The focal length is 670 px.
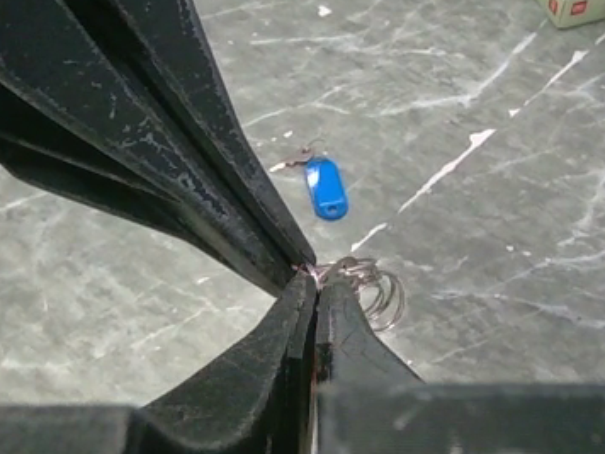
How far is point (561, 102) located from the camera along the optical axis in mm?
480

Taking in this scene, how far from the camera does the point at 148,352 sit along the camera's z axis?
39.4cm

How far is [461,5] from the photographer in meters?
0.54

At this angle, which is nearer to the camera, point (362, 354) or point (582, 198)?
point (362, 354)

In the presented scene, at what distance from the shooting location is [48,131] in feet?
0.49

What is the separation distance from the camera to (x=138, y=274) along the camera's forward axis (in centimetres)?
42.3

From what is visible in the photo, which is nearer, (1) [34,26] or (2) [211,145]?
(1) [34,26]

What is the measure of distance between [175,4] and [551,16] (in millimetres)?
472

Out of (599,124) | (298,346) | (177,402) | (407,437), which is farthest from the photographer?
(599,124)

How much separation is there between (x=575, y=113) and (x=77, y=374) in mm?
376

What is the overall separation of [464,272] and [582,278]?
0.07 meters

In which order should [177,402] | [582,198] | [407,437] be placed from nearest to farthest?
[407,437] → [177,402] → [582,198]

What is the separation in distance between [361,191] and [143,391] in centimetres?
18.4

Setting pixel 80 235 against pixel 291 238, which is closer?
pixel 291 238

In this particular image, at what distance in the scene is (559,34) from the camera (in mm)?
519

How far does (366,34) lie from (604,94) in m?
0.19

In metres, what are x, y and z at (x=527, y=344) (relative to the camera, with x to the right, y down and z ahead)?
(0.131, 0.068, 0.380)

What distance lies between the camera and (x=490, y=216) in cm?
43.0

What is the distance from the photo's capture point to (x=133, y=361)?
0.39 m

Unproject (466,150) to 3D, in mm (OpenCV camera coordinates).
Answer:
(115, -54, 461)

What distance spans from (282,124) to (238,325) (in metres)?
0.16

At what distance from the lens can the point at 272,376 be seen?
0.09 metres

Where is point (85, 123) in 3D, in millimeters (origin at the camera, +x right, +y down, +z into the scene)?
(-39, -19, 124)
